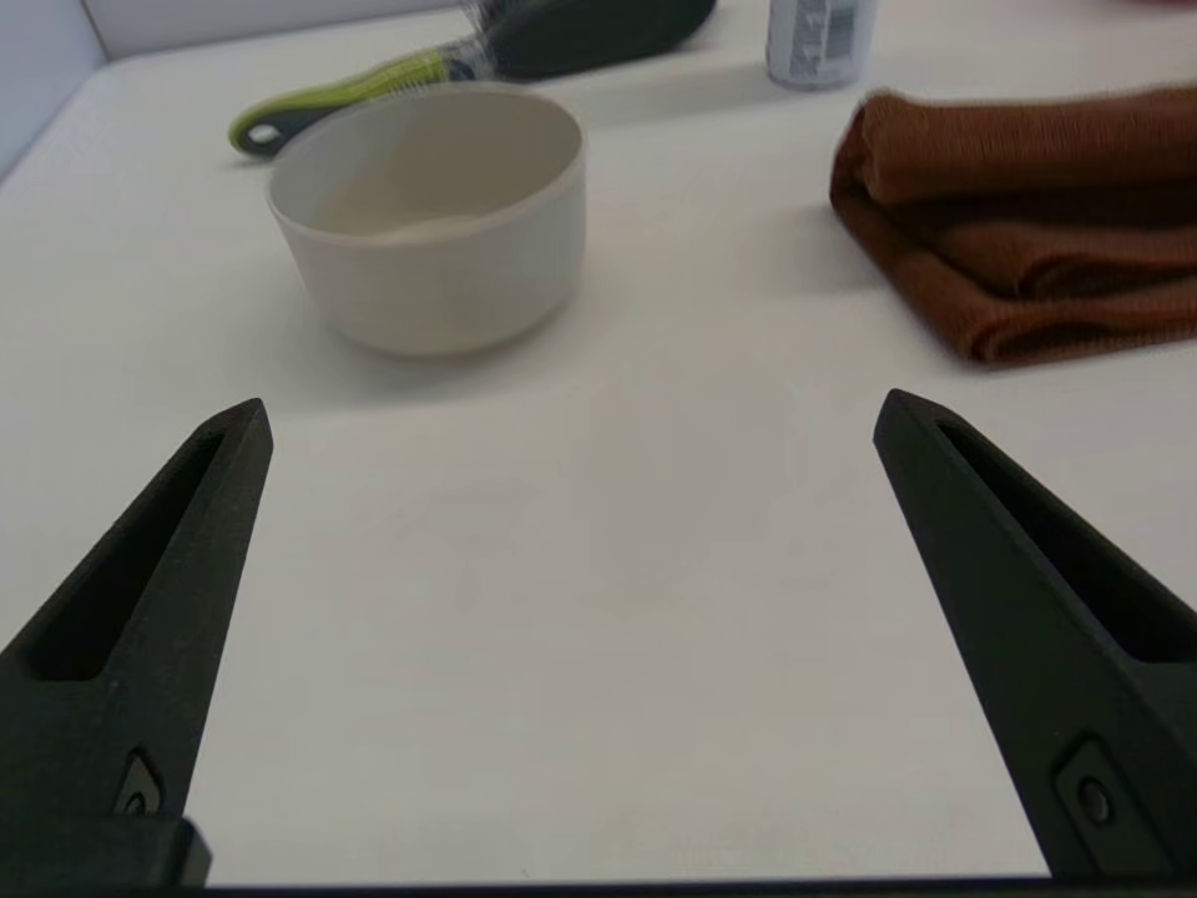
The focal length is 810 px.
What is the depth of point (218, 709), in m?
0.206
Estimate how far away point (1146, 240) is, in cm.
26.3
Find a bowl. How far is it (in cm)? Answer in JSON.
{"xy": [428, 211], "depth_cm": 34.6}
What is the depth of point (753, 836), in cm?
16.9
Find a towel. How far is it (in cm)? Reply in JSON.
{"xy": [1072, 211], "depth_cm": 27.1}
